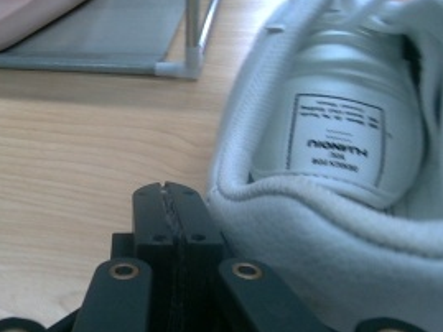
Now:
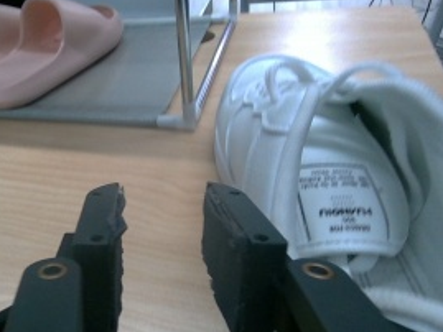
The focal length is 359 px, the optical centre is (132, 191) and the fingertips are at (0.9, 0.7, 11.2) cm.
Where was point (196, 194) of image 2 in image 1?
[206, 148]
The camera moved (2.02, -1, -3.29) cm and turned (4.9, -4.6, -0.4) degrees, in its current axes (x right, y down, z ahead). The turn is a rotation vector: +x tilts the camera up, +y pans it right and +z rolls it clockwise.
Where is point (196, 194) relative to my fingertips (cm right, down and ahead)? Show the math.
Same point in image 1: (206, 148)
Lens distortion: small
With the camera's turn undone = (206, 148) rotated by (-4.9, 4.6, 0.4) degrees = (236, 179)
Shift in x = 236 - 196 = 40 px
Pixels from centre = 236 - 132 = 104 px
Depth = (focal length × move right - pixels from centre × move ahead) / shift = (359 × 2.02 - 104 × (-3.29)) / 40 = (725.18 - (-342.16)) / 40 = 1067.34 / 40 = 26.7 cm
Right of the camera = (x - centre x) × depth / focal length = (196 - 132) × 26.7 / 359 = 4.8 cm
Down from the camera = (y - centre y) × depth / focal length = (194 - 191) × 26.7 / 359 = 0.2 cm
Offset = (right, down, depth) - fingertips = (4.8, 0.2, 26.7) - (0.9, 0.7, 11.2) = (3.9, -0.5, 15.5) cm
Between the fingers? no
